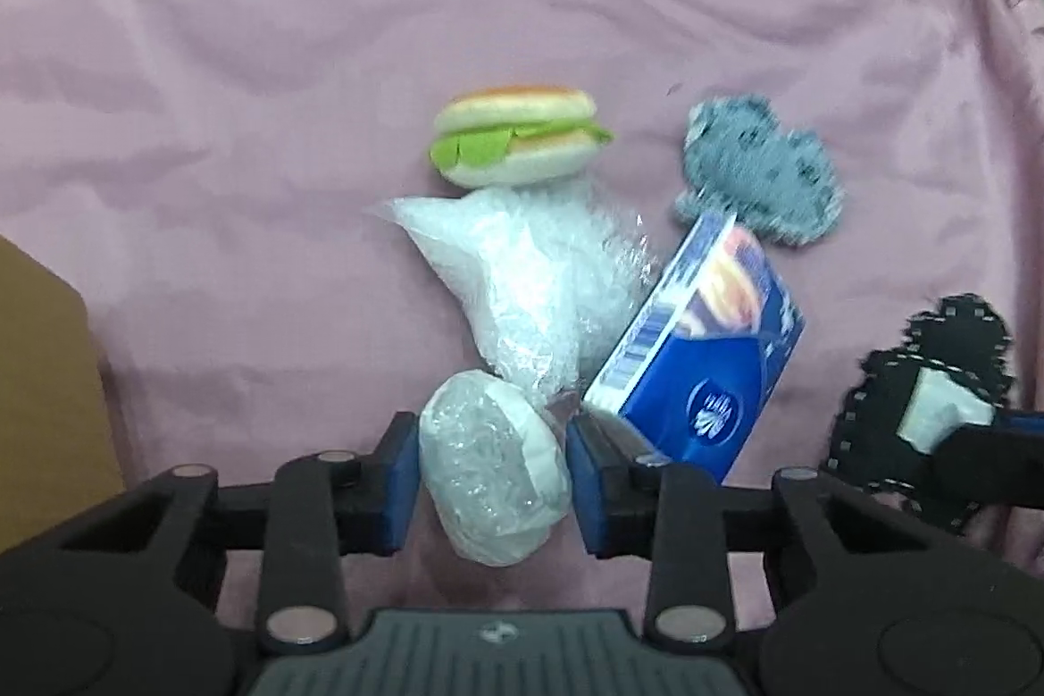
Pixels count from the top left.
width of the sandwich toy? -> Close to 31 mm.
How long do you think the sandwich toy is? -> Maybe 53 mm.
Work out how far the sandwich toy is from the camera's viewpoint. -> About 196 mm.
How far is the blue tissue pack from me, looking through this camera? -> The blue tissue pack sits about 171 mm away.
